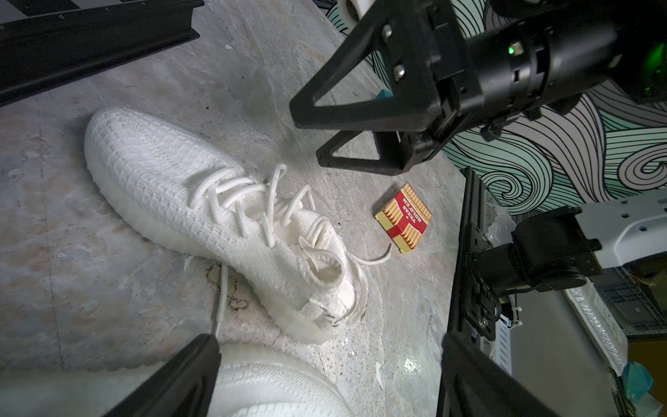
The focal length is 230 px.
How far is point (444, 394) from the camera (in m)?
0.268
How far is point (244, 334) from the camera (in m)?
0.184
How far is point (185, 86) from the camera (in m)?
0.250
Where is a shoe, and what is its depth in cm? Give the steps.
Pixel: (179, 190)
Endpoints: (92, 117), (365, 304)
Apparent size = sqrt((365 - 92)^2 + (304 - 117)^2) = 331 px
Physical size ≈ 23.1 cm
Distance from the camera = focal length * physical size / apparent size = 230 * 23.1 / 331 = 16.1 cm
